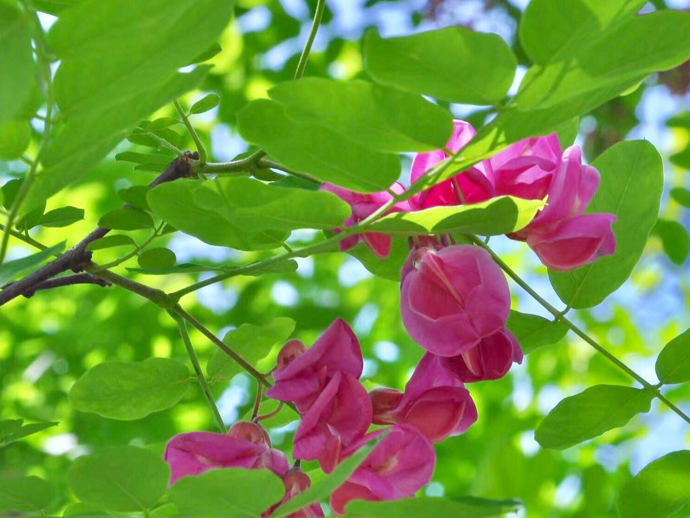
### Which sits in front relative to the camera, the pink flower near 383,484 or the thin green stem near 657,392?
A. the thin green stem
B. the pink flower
B.

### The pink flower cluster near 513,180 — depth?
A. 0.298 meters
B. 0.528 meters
A.

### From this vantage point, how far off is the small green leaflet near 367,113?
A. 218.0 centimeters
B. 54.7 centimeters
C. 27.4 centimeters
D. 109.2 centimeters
C.

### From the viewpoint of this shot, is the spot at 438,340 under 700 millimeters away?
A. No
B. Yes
B.

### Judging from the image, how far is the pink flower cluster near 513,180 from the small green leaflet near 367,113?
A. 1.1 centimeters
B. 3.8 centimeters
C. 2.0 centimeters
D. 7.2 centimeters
B.

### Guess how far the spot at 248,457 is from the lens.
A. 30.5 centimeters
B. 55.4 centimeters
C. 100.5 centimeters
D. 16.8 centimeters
A.

